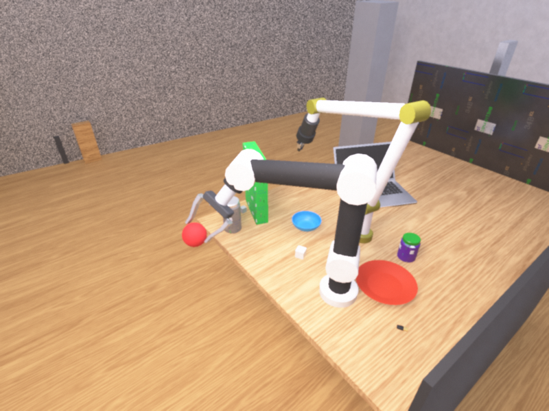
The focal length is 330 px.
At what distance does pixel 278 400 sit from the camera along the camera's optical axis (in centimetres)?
154.8

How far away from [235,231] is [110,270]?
1.32 meters

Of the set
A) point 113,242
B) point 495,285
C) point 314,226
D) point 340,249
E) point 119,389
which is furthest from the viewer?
point 113,242

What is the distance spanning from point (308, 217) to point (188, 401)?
1020 mm

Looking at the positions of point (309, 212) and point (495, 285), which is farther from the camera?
point (309, 212)

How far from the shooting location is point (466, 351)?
71.4 centimetres

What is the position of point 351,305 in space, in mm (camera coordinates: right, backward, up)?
(243, -1061, -317)

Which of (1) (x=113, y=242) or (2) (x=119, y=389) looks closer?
(2) (x=119, y=389)

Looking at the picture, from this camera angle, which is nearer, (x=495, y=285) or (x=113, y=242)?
(x=495, y=285)

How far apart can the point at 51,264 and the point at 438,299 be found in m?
2.37

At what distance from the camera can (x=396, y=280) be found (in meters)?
1.15

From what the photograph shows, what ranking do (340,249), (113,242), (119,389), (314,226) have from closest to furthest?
(340,249) < (314,226) < (119,389) < (113,242)

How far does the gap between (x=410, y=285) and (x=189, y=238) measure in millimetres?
749

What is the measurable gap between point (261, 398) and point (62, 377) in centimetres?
98.0

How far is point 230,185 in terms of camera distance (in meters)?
1.03

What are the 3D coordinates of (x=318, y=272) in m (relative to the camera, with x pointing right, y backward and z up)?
(0.157, -1.183, -0.239)

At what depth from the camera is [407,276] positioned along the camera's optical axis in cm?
114.7

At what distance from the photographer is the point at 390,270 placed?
1.18m

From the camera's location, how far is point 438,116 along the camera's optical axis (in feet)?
6.36

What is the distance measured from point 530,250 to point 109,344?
2.01 metres

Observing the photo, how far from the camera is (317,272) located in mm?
1183

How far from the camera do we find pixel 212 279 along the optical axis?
2169 millimetres

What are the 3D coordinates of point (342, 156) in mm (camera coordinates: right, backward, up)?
(336, -1645, 242)
